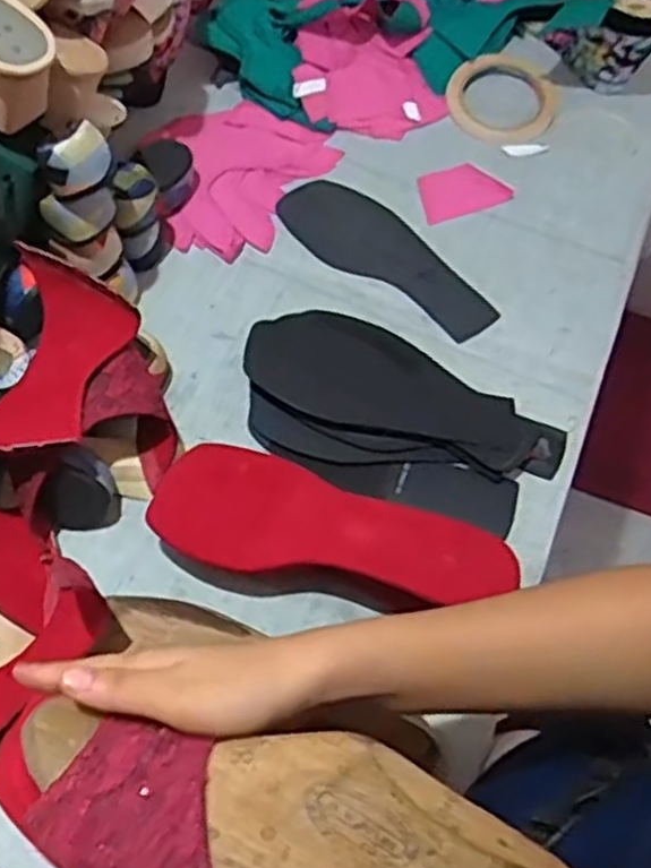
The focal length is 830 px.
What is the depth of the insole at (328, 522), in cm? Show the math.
Edge pixels: (154, 491), (520, 581)
Real span: about 24.5 cm
Span in pixels = sqrt((520 - 154)^2 + (581 - 491)^2) = 377 px
Distance from the camera = focal length * real span / span in pixels = 830 * 24.5 / 377 = 53.9 cm
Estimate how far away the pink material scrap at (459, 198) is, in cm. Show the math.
Edge pixels: (423, 214), (511, 188)
Real span: about 8.2 cm
Span in pixels = sqrt((511 - 423)^2 + (214 - 188)^2) = 92 px
Distance from the camera = focal length * real span / span in pixels = 830 * 8.2 / 92 = 74.0 cm
